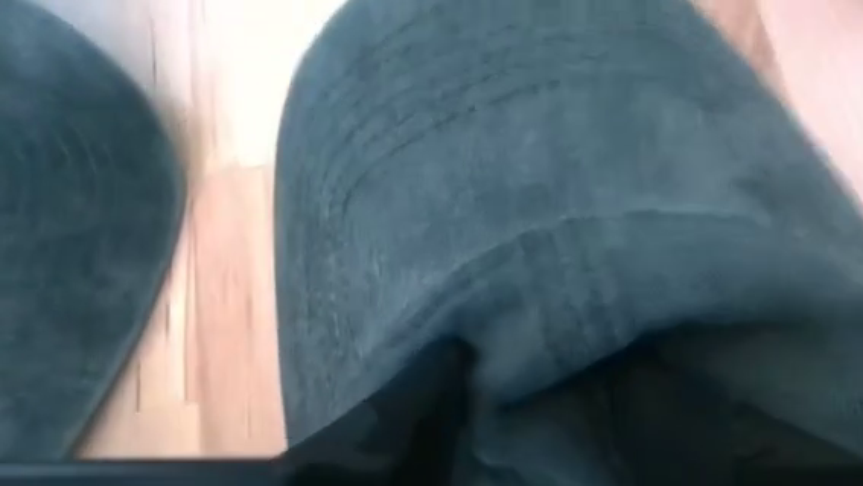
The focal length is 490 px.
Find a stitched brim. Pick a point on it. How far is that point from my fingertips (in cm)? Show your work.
Where the fingertips would meet: at (536, 365), depth ~ 11.0 cm
Stitched brim: at (89, 166), depth ~ 14.8 cm
Ahead = object depth - fingertip depth = 14.8 - 11.0 = 3.8 cm
Right of the fingertips ~ -13.2 cm
Down from the fingertips ~ -5.3 cm
Distance = sqrt(ahead**2 + right**2 + down**2) = sqrt(3.8**2 + (-13.2)**2 + (-5.3)**2) = 14.7 cm
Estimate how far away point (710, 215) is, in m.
0.095
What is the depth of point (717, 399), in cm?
7.5
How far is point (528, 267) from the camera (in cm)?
9.2
